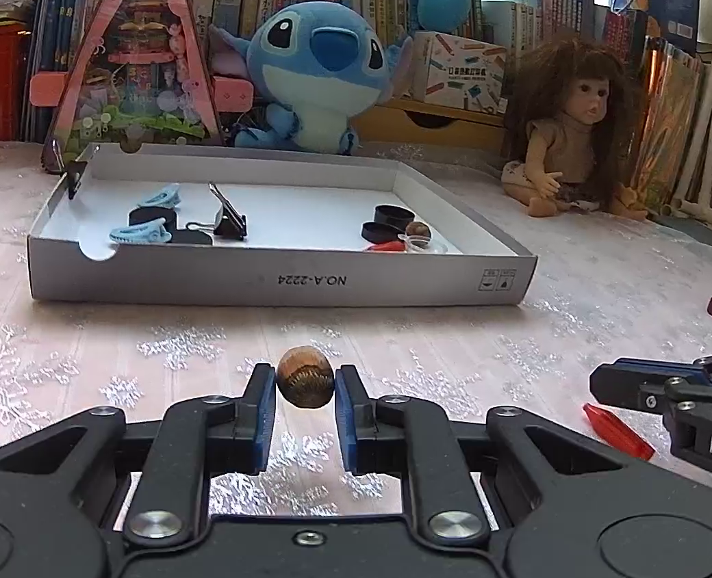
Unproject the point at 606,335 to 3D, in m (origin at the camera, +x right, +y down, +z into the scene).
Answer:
(0.171, 0.034, 0.320)

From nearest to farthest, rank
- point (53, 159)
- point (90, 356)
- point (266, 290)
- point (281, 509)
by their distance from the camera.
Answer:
point (281, 509), point (90, 356), point (266, 290), point (53, 159)

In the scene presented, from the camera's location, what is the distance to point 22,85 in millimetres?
452

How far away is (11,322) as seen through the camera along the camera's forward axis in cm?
20.7

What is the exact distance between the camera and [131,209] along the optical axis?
35.8 cm

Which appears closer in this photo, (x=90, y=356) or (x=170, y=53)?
(x=90, y=356)

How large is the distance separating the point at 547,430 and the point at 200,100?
44.6 cm

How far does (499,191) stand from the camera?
0.625 m

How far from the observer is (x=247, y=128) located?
462mm

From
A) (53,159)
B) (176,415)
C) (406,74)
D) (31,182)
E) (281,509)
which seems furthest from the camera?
(406,74)

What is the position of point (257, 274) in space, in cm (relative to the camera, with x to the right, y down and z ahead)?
(-5.0, -0.7, 25.8)

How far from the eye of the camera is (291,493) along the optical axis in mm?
166

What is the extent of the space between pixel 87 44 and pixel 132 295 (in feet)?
0.957

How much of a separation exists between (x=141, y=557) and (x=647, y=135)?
883 mm

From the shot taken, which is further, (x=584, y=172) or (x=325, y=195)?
(x=584, y=172)

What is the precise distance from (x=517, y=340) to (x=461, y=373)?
6.1cm

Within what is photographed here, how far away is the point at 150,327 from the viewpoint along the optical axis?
9.16 inches

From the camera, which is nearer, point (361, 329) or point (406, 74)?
point (361, 329)

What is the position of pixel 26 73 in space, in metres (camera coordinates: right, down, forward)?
(-0.370, -0.241, 0.453)

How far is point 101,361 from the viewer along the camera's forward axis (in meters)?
0.203

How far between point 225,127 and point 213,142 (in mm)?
43

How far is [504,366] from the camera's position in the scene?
267 millimetres

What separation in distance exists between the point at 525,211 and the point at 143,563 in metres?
0.582
